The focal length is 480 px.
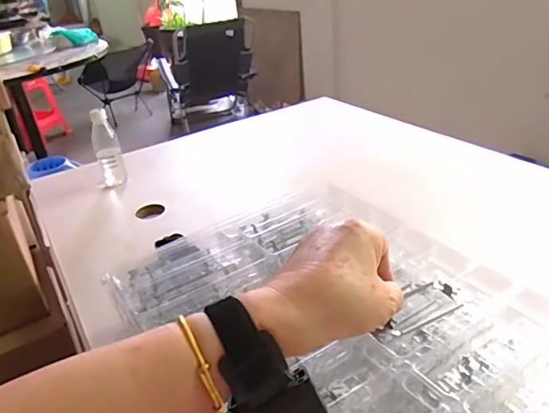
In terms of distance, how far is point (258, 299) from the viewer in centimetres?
28.9

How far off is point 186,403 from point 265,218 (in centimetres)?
45.1

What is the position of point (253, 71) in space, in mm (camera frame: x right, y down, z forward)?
(-125, -802, 2839)

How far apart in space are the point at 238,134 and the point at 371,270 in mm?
1041

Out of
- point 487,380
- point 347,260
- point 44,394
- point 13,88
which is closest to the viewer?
point 44,394

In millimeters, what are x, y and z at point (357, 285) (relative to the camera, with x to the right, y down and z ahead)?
(53, 50, 303)

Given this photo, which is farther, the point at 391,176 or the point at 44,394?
the point at 391,176

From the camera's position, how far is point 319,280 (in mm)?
299

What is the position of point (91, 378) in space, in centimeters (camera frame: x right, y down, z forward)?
(-9.6, 9.0, 25.1)

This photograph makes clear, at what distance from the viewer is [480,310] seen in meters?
0.503

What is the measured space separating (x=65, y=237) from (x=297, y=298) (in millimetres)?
766

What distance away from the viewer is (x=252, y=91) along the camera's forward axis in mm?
2862

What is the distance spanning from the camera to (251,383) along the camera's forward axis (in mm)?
274

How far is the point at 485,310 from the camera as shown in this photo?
0.498 metres

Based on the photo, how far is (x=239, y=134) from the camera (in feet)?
4.332

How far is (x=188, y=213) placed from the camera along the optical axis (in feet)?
3.219

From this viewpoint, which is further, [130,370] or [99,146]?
[99,146]

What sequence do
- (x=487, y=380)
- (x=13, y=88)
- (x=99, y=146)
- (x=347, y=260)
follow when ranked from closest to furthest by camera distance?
(x=347, y=260), (x=487, y=380), (x=99, y=146), (x=13, y=88)

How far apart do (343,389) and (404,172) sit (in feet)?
2.084

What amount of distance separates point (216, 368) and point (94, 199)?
0.824 metres

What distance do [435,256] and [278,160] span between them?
70.8 centimetres

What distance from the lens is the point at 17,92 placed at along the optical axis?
238.5 centimetres

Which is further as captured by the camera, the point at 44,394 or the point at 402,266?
the point at 402,266
